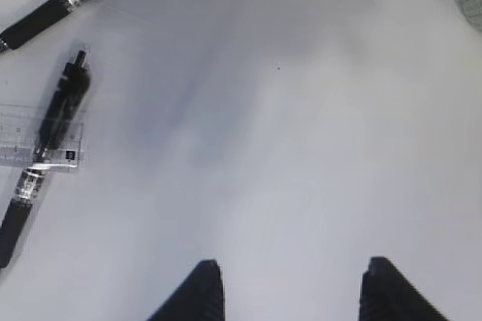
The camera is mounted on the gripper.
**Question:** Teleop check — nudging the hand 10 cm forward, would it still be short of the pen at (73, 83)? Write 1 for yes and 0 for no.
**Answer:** 1

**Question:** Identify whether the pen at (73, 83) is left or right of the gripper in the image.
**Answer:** Left.

